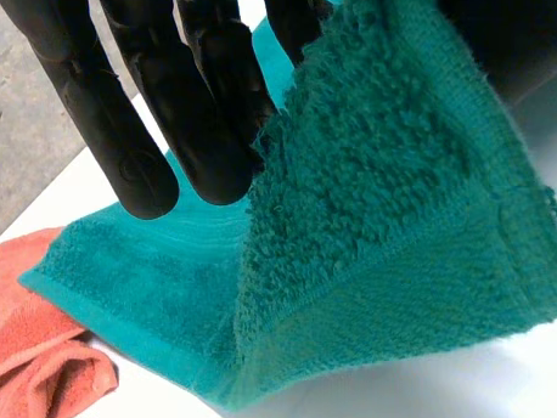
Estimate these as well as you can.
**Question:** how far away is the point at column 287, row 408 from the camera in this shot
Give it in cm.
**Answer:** 21.7

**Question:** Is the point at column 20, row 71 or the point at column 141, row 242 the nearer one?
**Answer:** point at column 141, row 242

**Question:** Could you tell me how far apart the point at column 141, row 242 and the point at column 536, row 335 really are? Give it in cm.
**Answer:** 23.8

